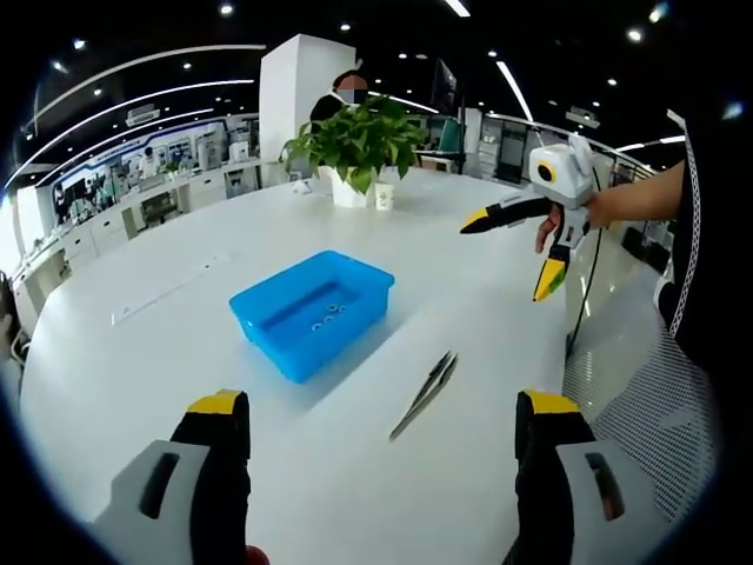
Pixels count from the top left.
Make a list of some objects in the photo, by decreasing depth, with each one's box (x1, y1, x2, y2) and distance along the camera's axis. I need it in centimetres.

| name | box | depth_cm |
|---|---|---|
| white paper cup | [375, 182, 394, 211] | 67.2 |
| green potted plant | [281, 97, 425, 207] | 57.4 |
| blue plastic bin | [229, 251, 394, 383] | 30.9 |
| metal tweezers | [389, 351, 458, 441] | 24.2 |

